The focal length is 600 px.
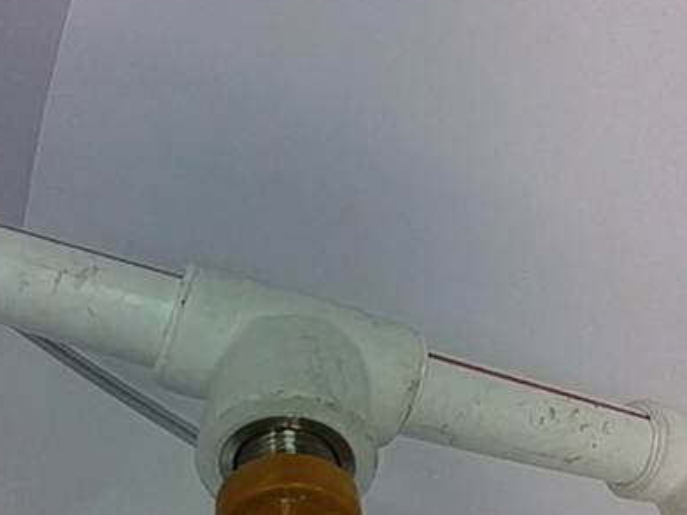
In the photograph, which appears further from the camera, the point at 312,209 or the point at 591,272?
the point at 312,209

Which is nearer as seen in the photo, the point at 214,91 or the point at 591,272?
the point at 591,272

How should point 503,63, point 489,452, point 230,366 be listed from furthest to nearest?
point 503,63
point 489,452
point 230,366

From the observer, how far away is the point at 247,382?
0.12 metres

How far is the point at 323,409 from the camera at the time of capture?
0.375 feet

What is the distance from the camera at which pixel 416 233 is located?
57.4cm

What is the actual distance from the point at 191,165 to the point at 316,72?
0.17 meters

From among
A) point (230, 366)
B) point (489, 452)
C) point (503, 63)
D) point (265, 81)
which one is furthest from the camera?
point (265, 81)

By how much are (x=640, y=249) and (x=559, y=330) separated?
109mm

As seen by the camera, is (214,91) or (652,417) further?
(214,91)

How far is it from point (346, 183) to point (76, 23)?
1.270ft

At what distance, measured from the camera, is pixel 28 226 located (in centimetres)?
73.7

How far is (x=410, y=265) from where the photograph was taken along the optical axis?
1.915 feet

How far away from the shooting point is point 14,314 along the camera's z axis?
13.2 centimetres

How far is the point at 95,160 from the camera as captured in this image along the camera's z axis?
67.4cm

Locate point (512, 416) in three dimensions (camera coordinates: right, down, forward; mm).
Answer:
(46, 42, 156)

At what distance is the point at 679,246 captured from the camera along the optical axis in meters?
0.50

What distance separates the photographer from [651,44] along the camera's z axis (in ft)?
1.54

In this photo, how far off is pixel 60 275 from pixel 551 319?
0.50 metres

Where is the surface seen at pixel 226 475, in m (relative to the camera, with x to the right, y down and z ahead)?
(-0.023, 0.043, 0.113)

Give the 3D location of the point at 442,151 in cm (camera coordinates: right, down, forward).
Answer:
(9.2, -9.8, 55.0)

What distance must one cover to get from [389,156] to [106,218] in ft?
1.15

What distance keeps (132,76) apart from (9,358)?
37.4 cm
